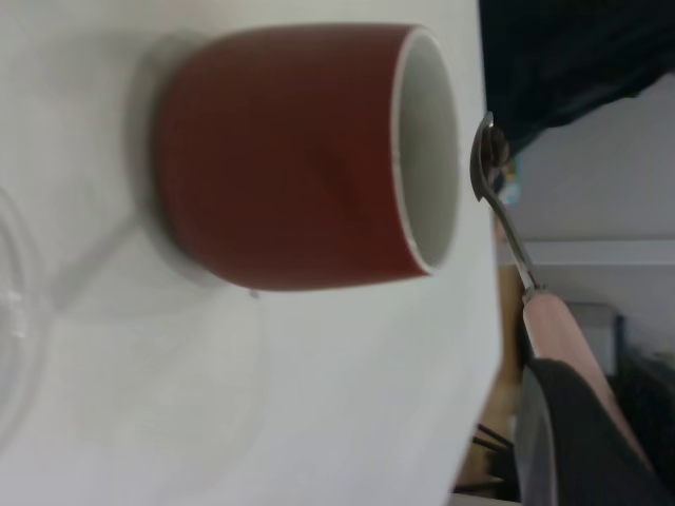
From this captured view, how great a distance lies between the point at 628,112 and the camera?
4.744 feet

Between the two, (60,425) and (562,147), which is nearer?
(60,425)

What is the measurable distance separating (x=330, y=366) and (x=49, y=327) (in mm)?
186

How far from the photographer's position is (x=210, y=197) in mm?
208

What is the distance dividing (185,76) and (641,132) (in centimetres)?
144.5

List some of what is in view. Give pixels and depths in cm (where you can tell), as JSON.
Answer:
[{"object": "spoon", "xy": [506, 227]}, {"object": "red cup", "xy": [285, 158], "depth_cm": 18.8}]

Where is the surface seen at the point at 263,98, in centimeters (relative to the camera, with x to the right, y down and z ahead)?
(-2.4, -4.9, 19.4)

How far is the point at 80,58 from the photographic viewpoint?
0.642 ft

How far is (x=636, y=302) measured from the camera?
1.648 m

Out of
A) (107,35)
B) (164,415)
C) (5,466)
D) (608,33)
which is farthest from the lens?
(608,33)

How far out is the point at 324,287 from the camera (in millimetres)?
220

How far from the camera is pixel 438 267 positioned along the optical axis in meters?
0.209

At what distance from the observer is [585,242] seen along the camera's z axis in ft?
5.324

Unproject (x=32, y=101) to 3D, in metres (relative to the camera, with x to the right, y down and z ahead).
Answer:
(-0.086, -0.044, 0.180)

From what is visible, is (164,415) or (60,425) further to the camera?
(164,415)

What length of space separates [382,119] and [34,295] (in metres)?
0.108

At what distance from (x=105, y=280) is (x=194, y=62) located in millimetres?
79

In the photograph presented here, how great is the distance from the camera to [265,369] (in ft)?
0.952
